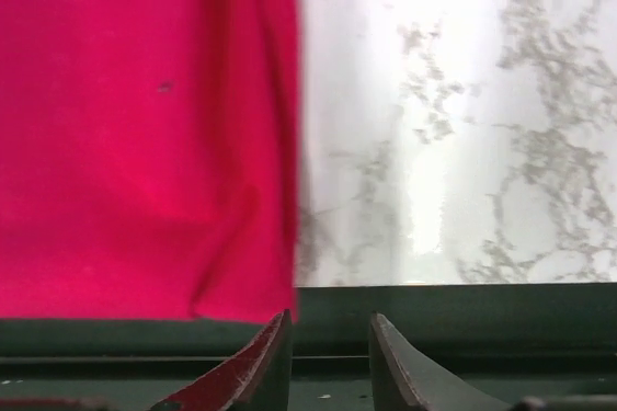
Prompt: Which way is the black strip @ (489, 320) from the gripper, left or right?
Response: right

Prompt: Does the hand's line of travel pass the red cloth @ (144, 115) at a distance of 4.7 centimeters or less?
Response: no

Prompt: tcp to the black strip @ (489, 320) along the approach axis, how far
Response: ~0.6 inches

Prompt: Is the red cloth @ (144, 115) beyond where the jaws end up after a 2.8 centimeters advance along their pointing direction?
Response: yes

